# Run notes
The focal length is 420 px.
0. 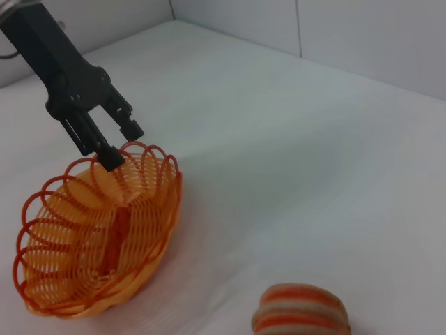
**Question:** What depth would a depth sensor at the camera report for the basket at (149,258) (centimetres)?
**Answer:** 30.8

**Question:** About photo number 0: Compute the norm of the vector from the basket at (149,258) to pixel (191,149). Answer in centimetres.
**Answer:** 18.1

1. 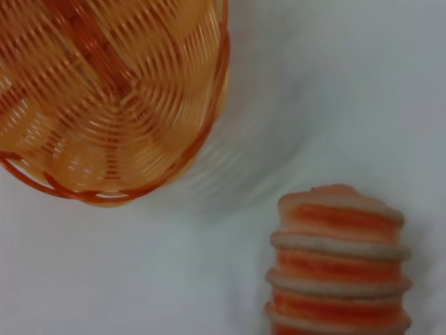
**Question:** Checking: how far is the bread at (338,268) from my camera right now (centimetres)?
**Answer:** 16.4

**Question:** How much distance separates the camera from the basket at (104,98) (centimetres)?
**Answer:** 19.6

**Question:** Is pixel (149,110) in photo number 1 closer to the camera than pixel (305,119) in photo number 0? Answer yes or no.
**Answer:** yes

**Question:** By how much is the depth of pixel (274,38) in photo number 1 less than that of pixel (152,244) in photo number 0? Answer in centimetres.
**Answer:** 11.5

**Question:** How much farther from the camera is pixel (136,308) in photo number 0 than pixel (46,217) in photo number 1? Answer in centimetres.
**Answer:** 9.7

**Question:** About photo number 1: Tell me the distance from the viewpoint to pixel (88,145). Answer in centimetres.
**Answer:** 19.2

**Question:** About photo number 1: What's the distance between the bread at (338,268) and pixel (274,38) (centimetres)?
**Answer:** 11.5

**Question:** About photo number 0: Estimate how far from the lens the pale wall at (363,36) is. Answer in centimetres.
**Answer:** 49.0

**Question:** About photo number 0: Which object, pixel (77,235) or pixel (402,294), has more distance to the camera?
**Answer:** pixel (77,235)

